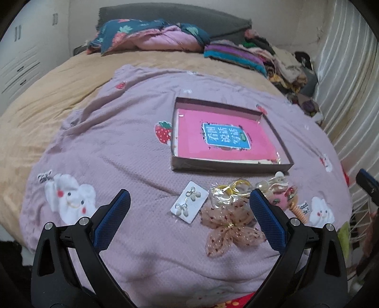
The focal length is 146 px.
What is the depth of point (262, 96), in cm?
64.9
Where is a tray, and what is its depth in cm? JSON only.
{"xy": [227, 163], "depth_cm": 26.7}
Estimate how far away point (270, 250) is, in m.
0.190
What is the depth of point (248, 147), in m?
0.360
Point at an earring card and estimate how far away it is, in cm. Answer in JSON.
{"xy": [189, 205], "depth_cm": 22.6}
